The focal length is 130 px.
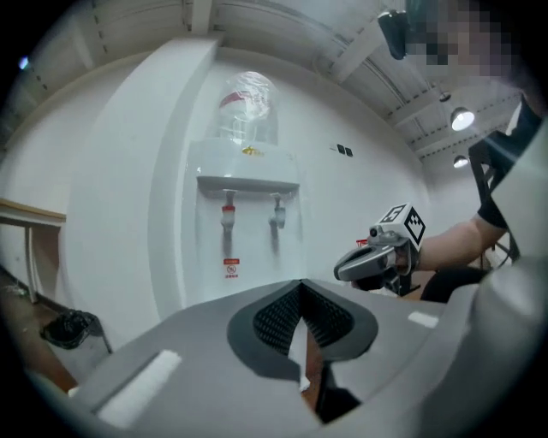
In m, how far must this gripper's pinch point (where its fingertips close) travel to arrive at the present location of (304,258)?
0.233

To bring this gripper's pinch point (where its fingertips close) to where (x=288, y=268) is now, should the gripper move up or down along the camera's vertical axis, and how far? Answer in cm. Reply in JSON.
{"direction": "down", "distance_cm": 7.8}

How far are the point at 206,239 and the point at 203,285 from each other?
0.100 meters

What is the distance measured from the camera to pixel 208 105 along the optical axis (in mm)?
718

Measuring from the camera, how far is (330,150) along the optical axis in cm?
109.6

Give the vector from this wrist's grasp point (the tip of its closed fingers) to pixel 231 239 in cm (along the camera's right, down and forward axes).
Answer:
(-11.1, -0.2, 17.4)

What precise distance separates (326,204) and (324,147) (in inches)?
21.92

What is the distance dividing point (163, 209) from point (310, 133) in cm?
123.1

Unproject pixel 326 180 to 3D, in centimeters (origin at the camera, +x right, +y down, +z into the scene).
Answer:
(41.7, -30.8, 101.3)

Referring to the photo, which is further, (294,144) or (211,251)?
(294,144)

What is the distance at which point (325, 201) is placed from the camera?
38.48 inches

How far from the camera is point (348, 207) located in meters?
1.061

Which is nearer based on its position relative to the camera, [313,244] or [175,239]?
[175,239]

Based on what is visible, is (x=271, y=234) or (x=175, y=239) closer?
(x=271, y=234)

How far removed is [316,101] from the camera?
3.833 feet

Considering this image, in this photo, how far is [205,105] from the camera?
708mm

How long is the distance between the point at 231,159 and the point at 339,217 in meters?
0.971

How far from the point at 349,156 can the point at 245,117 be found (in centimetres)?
126.3

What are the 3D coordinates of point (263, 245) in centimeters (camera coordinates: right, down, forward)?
(-3.2, 6.9, 30.9)

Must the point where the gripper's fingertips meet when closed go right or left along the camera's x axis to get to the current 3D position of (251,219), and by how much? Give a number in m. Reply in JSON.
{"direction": "left", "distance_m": 0.069}

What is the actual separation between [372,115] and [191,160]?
10.489ft

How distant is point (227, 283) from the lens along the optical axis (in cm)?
26.4

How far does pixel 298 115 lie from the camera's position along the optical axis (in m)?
1.026

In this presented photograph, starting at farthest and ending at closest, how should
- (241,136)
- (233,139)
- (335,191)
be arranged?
(335,191)
(241,136)
(233,139)

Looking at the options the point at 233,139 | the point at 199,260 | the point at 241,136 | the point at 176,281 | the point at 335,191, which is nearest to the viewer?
the point at 199,260

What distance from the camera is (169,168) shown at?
0.520m

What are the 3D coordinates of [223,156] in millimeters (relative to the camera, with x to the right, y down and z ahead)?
(-123, -140, 268)
